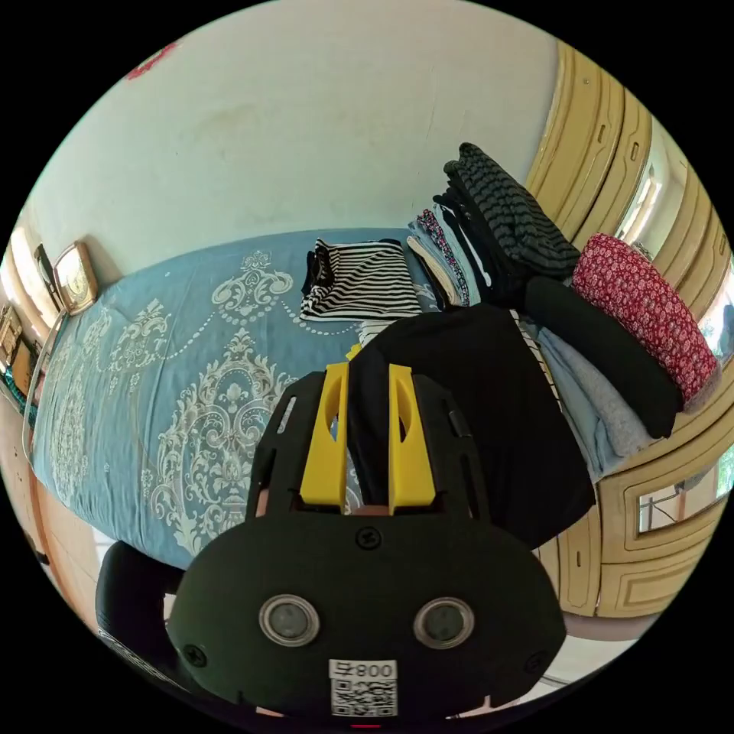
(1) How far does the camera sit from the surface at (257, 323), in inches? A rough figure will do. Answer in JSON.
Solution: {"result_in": 20}
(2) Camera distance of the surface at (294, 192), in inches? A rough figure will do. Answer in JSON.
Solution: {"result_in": 25}
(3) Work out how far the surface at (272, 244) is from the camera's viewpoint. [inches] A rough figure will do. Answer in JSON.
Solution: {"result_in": 29}
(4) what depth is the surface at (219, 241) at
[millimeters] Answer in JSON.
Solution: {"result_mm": 719}
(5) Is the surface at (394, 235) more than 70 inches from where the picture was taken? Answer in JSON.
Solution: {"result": false}
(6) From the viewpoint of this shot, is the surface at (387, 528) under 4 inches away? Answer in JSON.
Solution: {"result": true}
